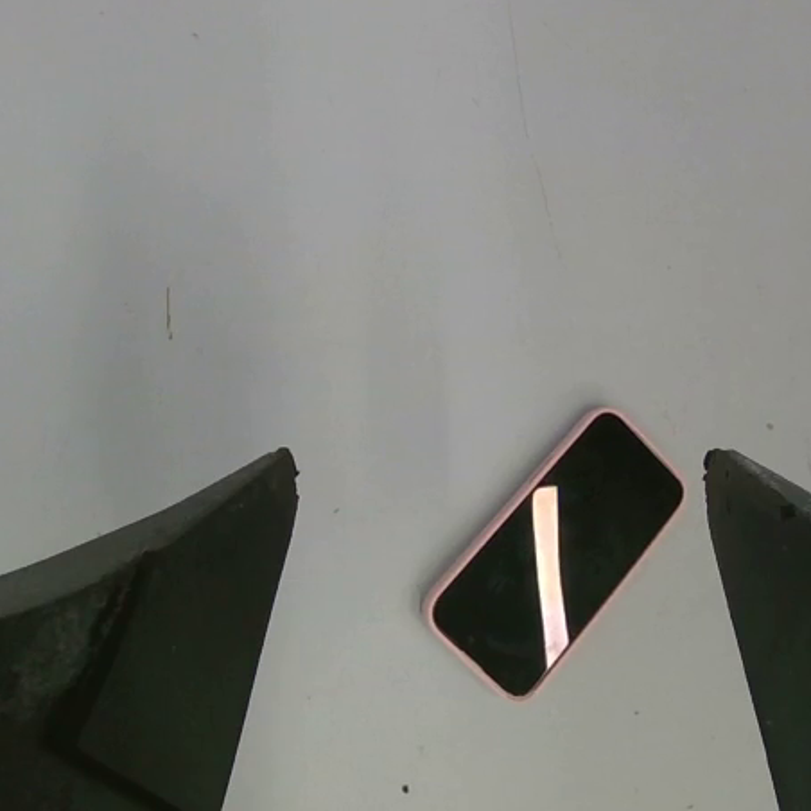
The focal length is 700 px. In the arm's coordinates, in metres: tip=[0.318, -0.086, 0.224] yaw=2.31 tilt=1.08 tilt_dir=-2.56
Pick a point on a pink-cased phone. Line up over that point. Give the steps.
Pink-cased phone: at (555, 551)
Going straight down, the gripper lands at: (385, 495)
Gap right in the image ≈ 0.091 m
Gap up in the image ≈ -0.030 m
Image right, in the arm's axes = (cos(yaw), sin(yaw)) = (cos(2.31), sin(2.31)) = (-0.674, 0.739)
Image up, in the arm's axes = (-sin(yaw), cos(yaw)) = (-0.739, -0.674)
Move = gap right × image right + gap up × image up = 0.091 × (-0.674, 0.739) + (-0.030) × (-0.739, -0.674) = (-0.039, 0.087) m
Target = tip + move = (0.318, -0.086) + (-0.039, 0.087) = (0.279, 0.001) m
Distance to move = √((-0.039)² + 0.087²) = 0.095 m
Lined up before the move (within 0.02 m)? 0.095 ≥ 0.02, so no
